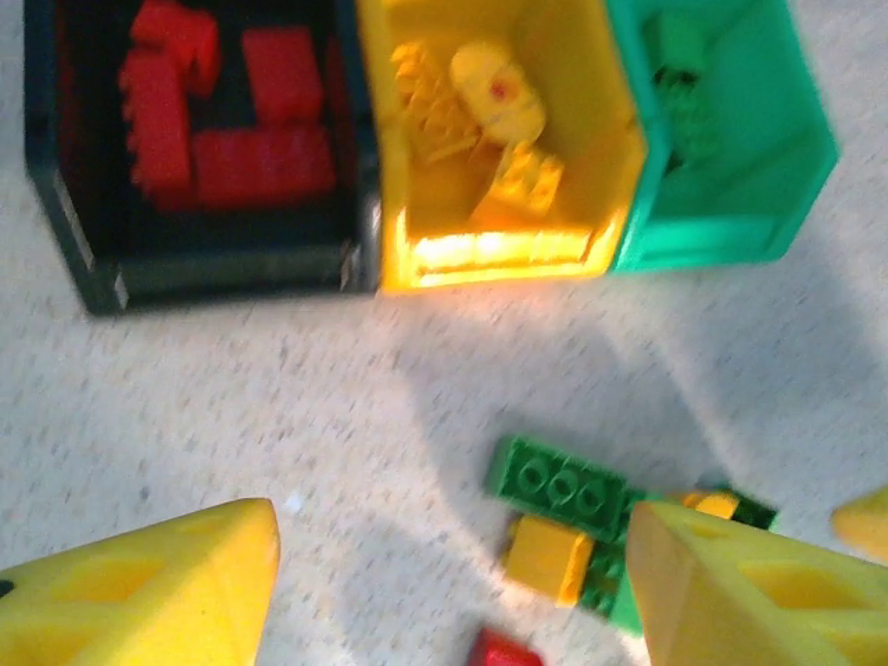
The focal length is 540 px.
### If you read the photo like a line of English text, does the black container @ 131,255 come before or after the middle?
Before

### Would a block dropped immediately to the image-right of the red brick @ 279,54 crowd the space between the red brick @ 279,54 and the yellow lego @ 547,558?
Yes

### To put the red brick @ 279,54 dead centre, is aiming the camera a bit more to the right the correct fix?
No

